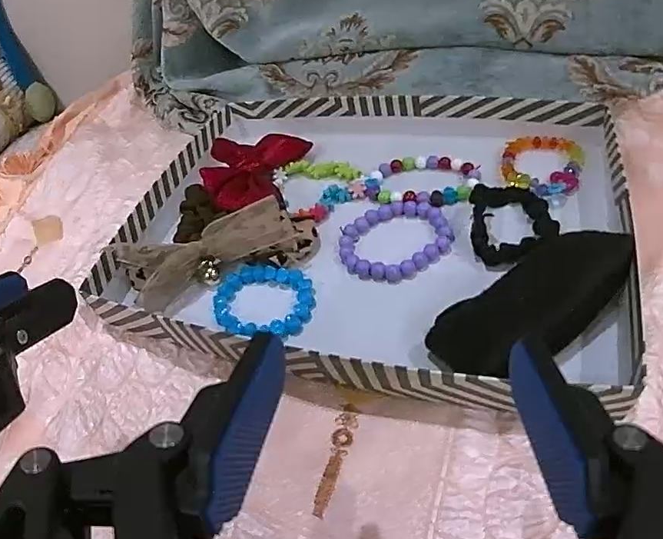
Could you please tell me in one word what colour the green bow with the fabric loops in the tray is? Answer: Red
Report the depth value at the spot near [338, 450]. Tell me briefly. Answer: It's 214 mm away.
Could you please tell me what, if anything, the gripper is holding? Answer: The gripper is not holding anything.
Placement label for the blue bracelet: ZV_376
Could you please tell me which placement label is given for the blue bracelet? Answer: The label is ZV_376.
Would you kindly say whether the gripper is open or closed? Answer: The gripper is open, with a wide gap between its fingers.
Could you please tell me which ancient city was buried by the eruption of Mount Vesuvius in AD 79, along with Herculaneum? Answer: Pompeii was buried by that eruption.
